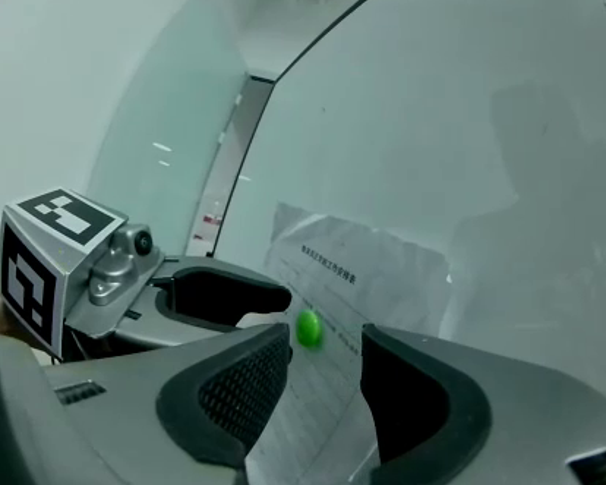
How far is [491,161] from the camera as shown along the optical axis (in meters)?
0.082

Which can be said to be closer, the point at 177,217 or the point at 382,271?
the point at 382,271

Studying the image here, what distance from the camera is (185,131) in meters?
1.161

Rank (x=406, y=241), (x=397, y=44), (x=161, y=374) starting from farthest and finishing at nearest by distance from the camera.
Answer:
(x=397, y=44) > (x=406, y=241) > (x=161, y=374)

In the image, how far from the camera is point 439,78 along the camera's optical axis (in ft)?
0.370

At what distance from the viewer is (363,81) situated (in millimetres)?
193

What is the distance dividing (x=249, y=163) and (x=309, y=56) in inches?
11.38

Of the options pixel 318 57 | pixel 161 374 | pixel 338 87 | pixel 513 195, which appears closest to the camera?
pixel 161 374

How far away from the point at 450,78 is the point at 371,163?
3.39 inches

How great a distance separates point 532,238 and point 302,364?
18.0 cm

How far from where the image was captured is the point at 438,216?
0.105m

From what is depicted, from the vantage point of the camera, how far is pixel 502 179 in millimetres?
77

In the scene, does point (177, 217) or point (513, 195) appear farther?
point (177, 217)

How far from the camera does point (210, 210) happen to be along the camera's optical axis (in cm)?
176.1

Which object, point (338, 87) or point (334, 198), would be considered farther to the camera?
point (338, 87)

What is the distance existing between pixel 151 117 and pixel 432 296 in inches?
52.73

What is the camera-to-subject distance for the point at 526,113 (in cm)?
6.5

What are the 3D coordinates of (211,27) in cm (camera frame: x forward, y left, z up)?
(92.8, 59.6, 125.0)

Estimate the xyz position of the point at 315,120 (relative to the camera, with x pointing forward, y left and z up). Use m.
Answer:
(0.267, -0.014, 0.162)

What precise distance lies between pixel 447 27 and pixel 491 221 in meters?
0.171

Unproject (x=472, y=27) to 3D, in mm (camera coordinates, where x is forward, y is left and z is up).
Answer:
(88, -121, 156)

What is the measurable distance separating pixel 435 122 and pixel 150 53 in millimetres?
1304

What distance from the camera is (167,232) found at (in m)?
1.321
